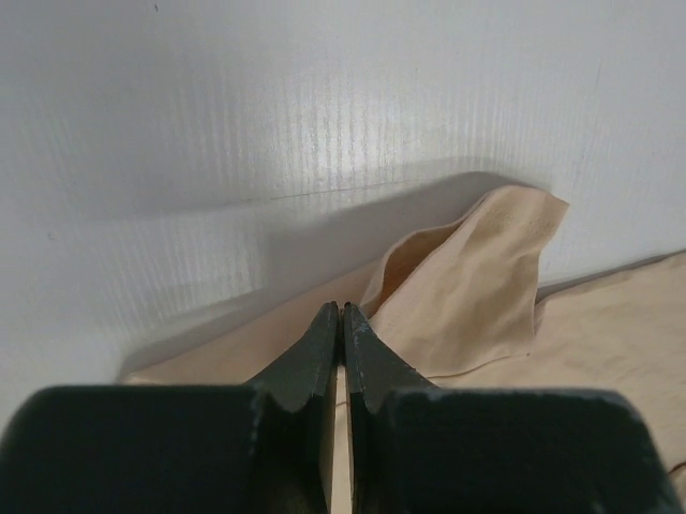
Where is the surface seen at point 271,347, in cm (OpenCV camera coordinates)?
(-3.6, 4.0, 20.2)

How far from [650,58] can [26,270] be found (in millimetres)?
302

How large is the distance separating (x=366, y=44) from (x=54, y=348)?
0.611 feet

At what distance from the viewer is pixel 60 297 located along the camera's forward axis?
0.576 feet

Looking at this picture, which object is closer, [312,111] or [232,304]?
[312,111]

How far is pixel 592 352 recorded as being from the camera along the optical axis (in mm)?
285

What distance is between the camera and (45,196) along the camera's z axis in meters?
0.16

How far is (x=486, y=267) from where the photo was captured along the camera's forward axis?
0.712 feet

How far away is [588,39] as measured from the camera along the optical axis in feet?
0.64

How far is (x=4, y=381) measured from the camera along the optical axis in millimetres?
184

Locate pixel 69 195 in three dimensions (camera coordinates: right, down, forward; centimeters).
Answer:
(-10.7, -2.6, 16.1)

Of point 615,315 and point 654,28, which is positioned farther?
point 615,315

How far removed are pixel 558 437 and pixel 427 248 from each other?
175 mm

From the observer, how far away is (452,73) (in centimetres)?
18.2

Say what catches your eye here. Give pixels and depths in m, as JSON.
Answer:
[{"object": "sleeve", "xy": [472, 278], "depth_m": 0.218}]

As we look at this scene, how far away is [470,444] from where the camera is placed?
0.101 feet

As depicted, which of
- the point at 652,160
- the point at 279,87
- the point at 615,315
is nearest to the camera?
the point at 279,87
